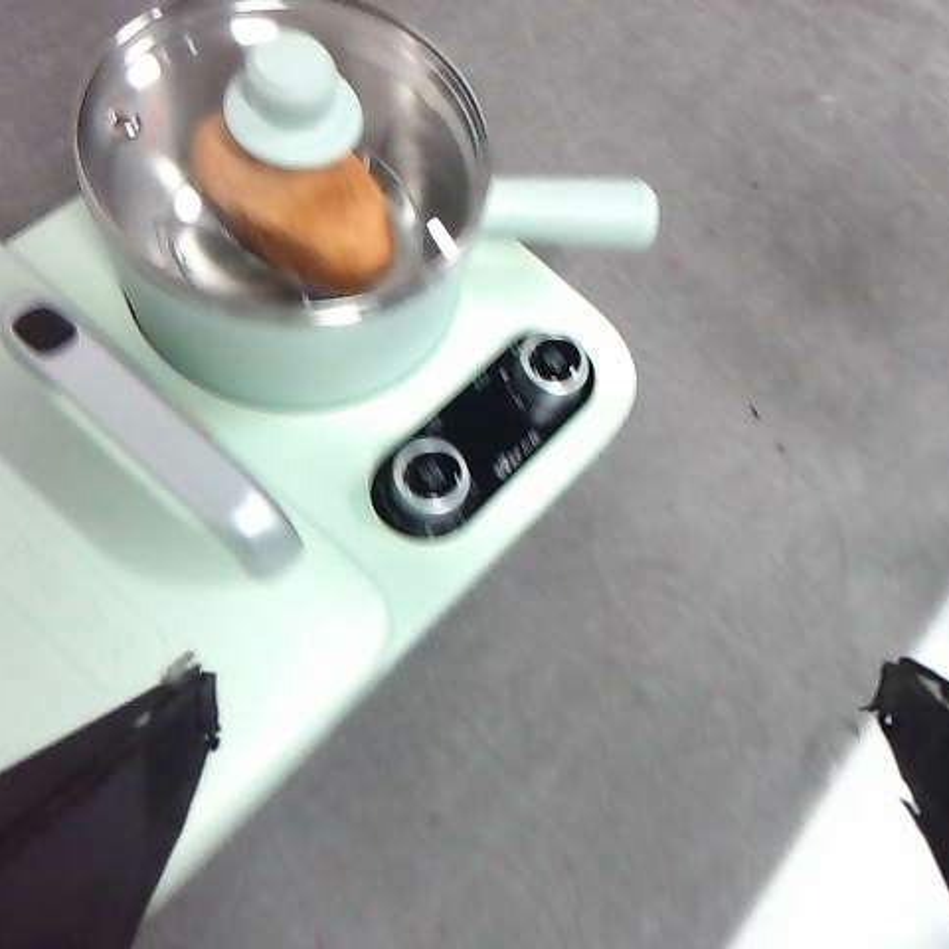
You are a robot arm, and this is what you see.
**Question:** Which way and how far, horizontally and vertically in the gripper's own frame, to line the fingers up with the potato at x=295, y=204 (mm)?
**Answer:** You'd move 98 millimeters to the left and 48 millimeters up.

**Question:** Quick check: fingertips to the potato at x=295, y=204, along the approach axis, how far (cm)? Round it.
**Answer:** About 25 centimeters, forward only.

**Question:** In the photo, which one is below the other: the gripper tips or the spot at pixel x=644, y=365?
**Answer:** The gripper tips appear below the spot at pixel x=644, y=365 in the photo.

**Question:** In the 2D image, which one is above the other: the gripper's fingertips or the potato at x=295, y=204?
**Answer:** In the 2D image, the potato at x=295, y=204 is above the gripper's fingertips.

